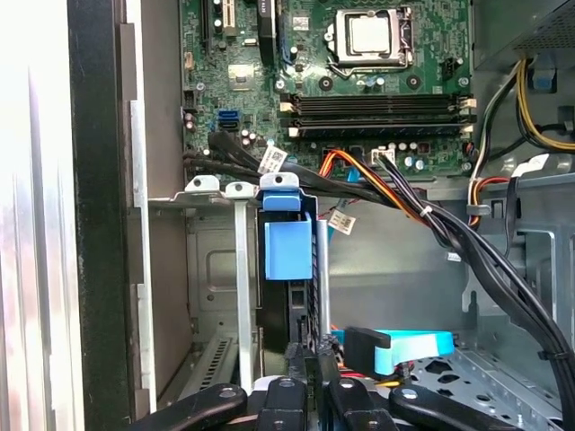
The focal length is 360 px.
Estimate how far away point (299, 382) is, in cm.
11.6
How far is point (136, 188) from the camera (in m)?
0.146
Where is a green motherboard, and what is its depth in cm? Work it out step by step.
Position in the image: (226, 78)
Edge pixels: (183, 89), (470, 89)
Size in the image = 470 - 183 = 287 px
True size ≈ 24.4 cm
Distance = focal length · true size / size in the image = 360 · 24.4 / 287 = 30.6 cm
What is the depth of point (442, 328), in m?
0.323
